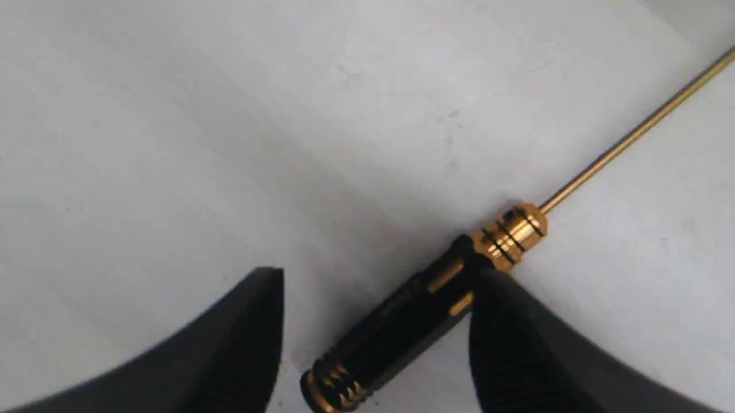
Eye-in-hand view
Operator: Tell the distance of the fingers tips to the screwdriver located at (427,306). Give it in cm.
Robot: Around 2.8 cm.
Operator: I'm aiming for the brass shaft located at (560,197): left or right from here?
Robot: Right.
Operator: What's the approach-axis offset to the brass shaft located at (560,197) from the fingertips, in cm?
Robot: Around 3.6 cm.
